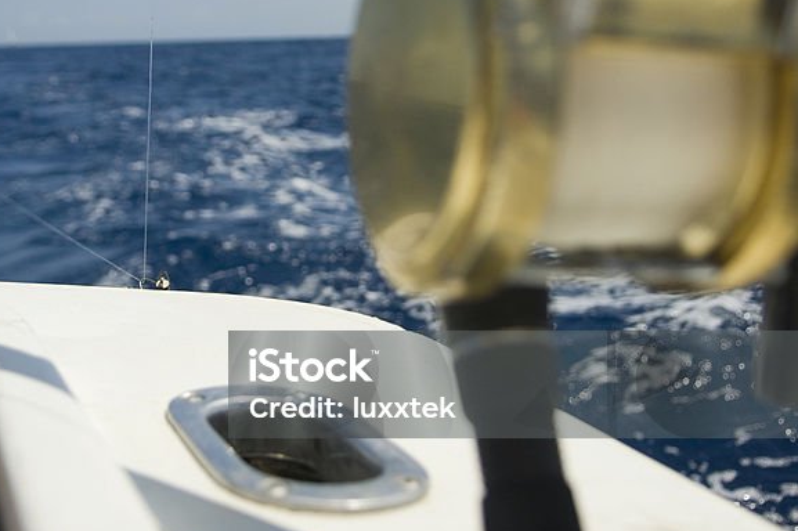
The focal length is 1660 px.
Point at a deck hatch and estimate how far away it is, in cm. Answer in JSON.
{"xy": [295, 458], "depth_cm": 117.3}
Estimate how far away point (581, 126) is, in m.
0.719
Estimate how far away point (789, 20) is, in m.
0.723
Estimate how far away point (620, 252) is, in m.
0.757
